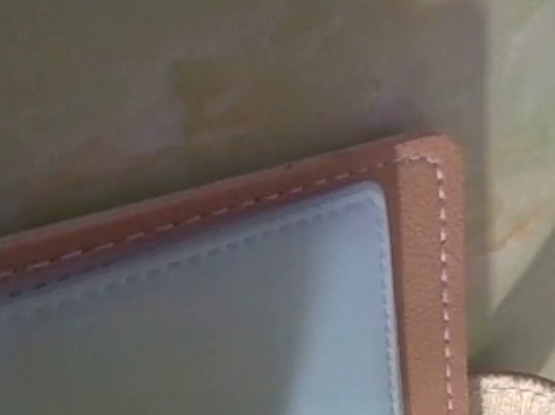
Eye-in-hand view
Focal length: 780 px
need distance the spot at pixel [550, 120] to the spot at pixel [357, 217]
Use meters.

0.042

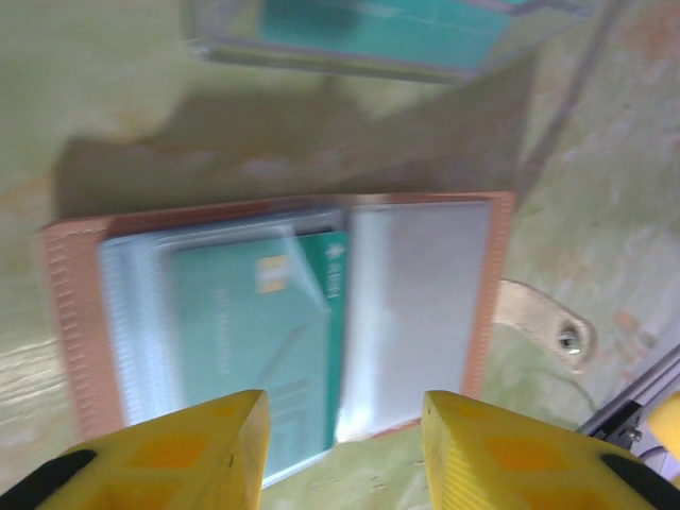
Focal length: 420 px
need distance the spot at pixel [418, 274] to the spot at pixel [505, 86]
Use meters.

0.091

